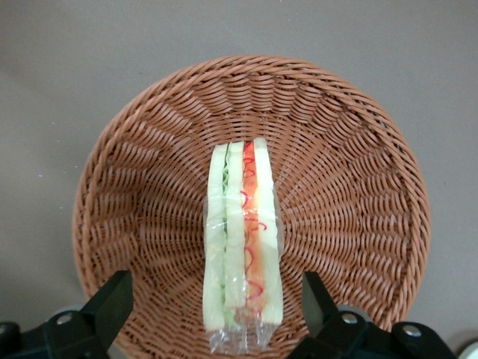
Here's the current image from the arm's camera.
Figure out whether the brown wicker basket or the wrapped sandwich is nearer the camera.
the wrapped sandwich
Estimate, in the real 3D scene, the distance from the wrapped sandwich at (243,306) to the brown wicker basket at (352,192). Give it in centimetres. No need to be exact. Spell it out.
sixteen centimetres
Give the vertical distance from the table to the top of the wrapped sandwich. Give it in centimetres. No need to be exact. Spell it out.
thirteen centimetres
